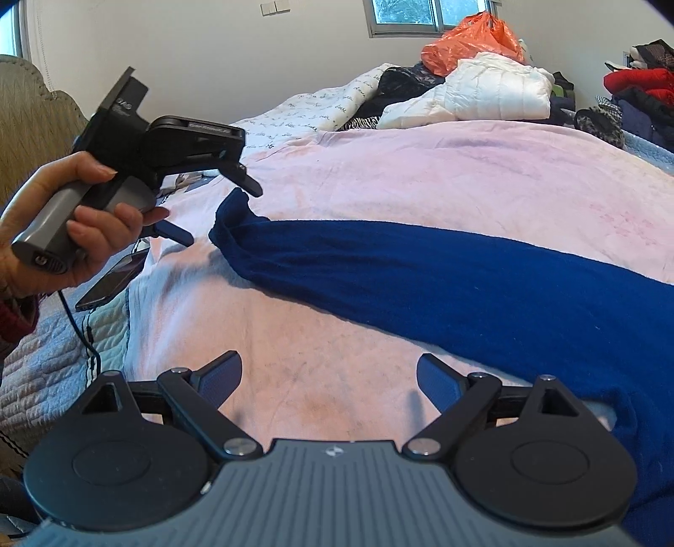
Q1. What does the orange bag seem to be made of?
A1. It seems to be made of thin plastic.

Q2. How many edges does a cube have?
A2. Twelve edges

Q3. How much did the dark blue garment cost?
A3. I can't tell its price from the photo.

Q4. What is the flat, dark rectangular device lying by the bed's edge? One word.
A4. Phone

Q5. Which is closer: the point at column 522, row 121, the phone @ column 113, row 279? Tell me briefly.
A5. Looks like the phone @ column 113, row 279.

